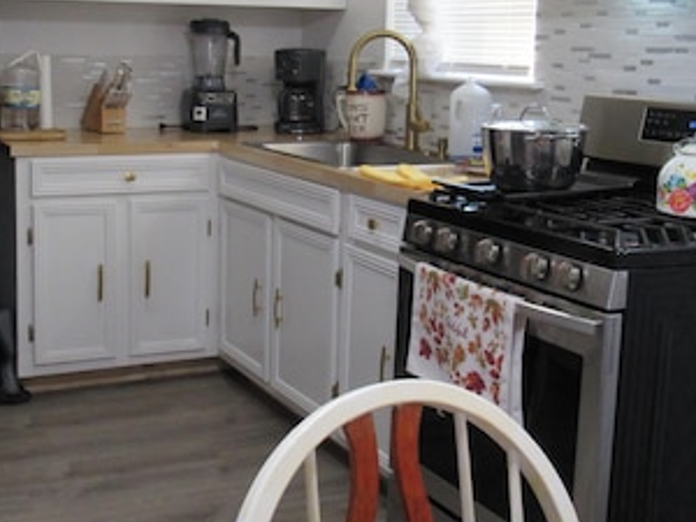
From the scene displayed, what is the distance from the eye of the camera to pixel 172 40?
412 cm

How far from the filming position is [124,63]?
3953mm

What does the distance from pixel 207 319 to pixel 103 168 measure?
2.30 ft

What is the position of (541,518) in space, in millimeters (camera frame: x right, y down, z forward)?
(396, 527, 2218)

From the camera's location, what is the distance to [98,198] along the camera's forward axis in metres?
3.57

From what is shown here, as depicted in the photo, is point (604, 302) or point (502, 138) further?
point (502, 138)

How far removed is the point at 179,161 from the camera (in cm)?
368

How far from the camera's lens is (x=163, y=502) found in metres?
2.88

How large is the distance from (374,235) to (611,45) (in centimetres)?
83

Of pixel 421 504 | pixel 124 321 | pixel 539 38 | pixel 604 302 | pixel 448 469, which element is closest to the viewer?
pixel 421 504

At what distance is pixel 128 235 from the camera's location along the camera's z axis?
365cm

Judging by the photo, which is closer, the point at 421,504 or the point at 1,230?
the point at 421,504

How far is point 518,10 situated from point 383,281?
1022 millimetres

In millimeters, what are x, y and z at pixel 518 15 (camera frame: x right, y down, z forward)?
(536, -777, 3266)

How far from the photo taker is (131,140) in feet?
12.1

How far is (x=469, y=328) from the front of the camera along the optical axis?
2282 millimetres

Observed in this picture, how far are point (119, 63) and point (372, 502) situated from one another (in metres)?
3.18

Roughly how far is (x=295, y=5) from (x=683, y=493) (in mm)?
2510

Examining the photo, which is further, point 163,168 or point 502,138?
point 163,168

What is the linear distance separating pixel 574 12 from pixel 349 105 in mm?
990

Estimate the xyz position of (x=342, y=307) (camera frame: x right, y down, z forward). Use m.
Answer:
(-0.02, 0.13, 3.10)

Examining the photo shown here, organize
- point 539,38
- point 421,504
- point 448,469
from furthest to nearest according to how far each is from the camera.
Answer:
point 539,38 → point 448,469 → point 421,504

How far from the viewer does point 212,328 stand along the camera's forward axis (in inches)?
153
